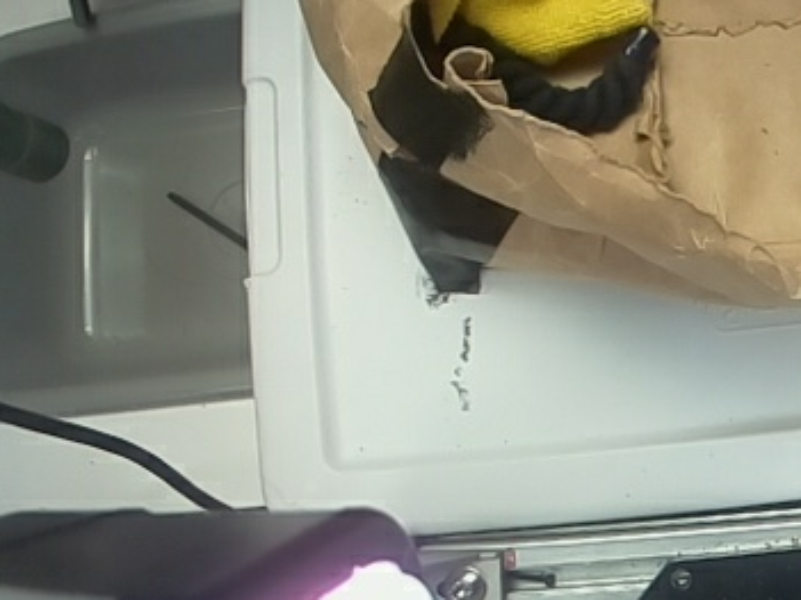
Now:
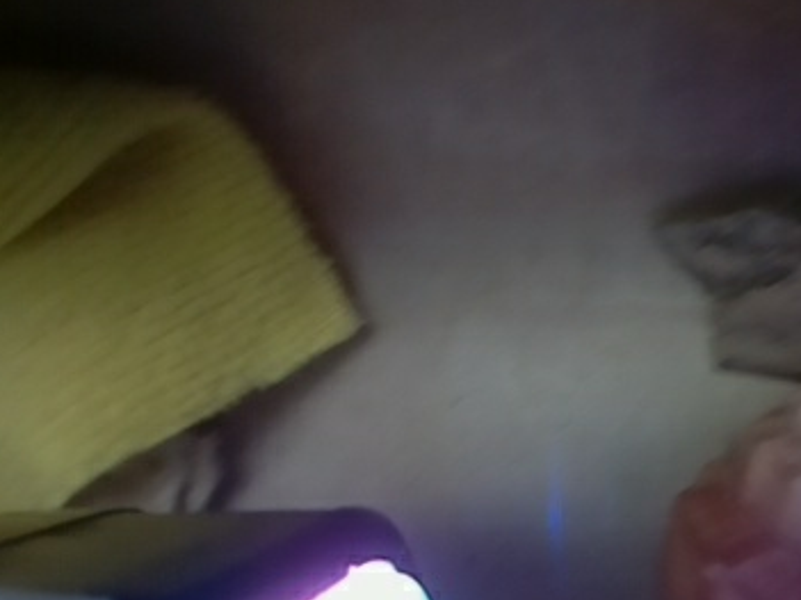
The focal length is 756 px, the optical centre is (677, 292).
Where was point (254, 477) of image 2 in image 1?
out of view
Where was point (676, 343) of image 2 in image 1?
out of view
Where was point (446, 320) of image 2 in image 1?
out of view
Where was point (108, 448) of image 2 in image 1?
out of view
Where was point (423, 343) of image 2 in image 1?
out of view
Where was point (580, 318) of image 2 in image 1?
out of view
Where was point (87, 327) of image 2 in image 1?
out of view
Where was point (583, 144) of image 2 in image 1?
out of view
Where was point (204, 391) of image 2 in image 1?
out of view
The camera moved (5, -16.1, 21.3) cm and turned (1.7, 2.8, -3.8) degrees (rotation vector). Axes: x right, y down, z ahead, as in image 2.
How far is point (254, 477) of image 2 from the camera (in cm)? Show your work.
Match in image 1: out of view, so can't triangulate
Depth by eye ~ 10.1 cm
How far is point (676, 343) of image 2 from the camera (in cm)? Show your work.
Match in image 1: out of view, so can't triangulate
Depth by eye ~ 10.5 cm
